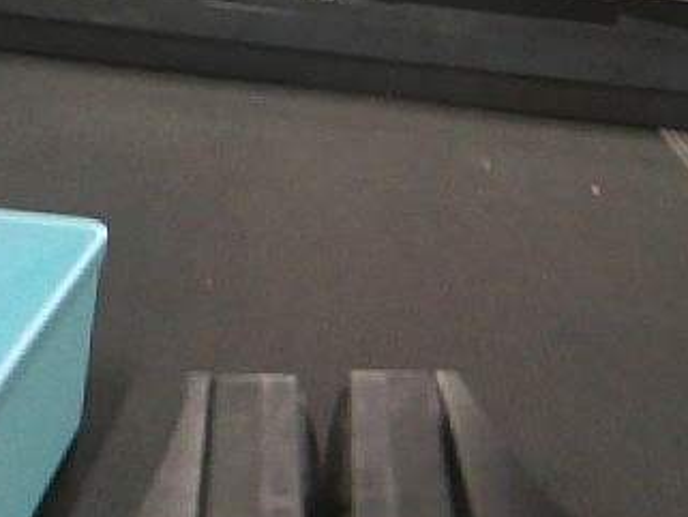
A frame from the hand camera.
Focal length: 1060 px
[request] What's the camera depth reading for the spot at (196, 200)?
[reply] Approximately 78.1 centimetres
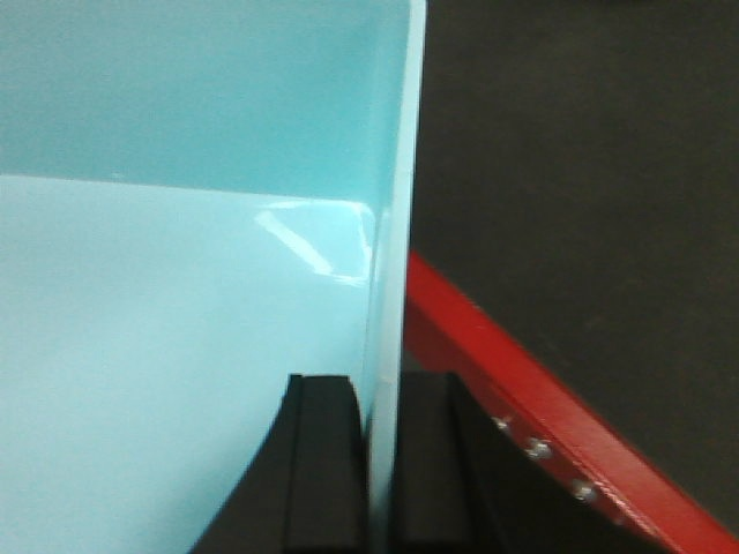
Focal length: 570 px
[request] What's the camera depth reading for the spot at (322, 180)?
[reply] Approximately 23.3 centimetres
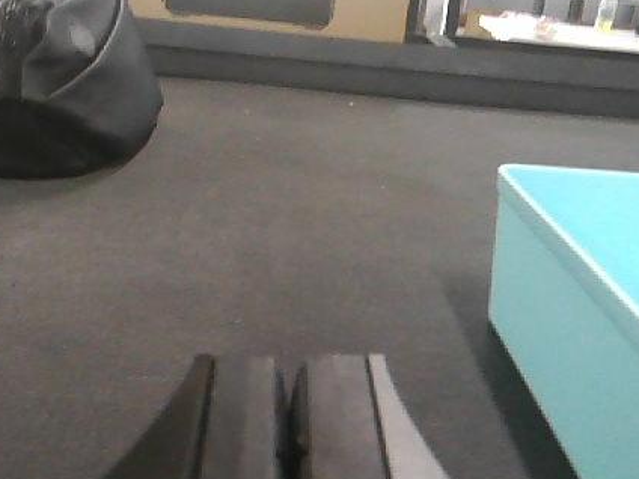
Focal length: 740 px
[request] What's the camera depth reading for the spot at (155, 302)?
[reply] Approximately 46.8 centimetres
